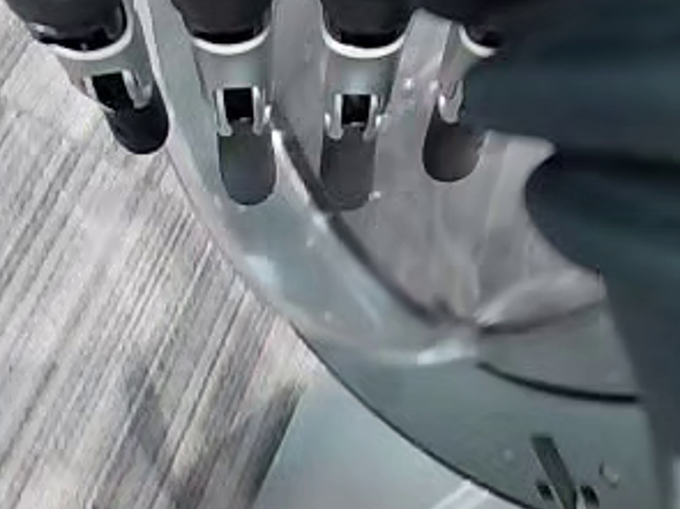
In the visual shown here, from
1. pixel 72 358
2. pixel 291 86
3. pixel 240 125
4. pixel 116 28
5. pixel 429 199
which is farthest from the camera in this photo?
pixel 72 358

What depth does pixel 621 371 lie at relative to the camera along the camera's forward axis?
0.255m

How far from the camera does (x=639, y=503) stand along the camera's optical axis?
0.275 metres

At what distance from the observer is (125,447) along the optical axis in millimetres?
580

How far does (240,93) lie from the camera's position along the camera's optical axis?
0.155 metres

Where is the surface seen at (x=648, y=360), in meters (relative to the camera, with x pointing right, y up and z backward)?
(0.028, -0.010, -0.066)

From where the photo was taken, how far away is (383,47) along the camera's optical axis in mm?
141

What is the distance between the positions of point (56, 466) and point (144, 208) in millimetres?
220

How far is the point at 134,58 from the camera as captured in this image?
142 mm

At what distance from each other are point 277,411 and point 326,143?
43.8 cm

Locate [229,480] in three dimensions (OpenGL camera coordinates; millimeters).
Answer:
(-91, -185, -584)

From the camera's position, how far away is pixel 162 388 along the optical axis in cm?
60.4

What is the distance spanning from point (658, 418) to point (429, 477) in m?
0.350

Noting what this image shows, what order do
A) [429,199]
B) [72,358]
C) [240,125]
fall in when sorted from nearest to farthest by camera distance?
[240,125] < [429,199] < [72,358]

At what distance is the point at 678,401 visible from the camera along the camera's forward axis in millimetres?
65

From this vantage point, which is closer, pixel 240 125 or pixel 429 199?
pixel 240 125

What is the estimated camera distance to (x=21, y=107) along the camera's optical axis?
570 mm

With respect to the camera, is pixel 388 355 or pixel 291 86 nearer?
pixel 291 86

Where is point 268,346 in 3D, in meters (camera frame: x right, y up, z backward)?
(-0.066, -0.085, -0.659)

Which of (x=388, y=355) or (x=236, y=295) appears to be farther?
(x=236, y=295)

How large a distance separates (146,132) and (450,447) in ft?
0.772

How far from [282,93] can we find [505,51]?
5.45 inches

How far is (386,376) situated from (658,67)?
30.6 cm
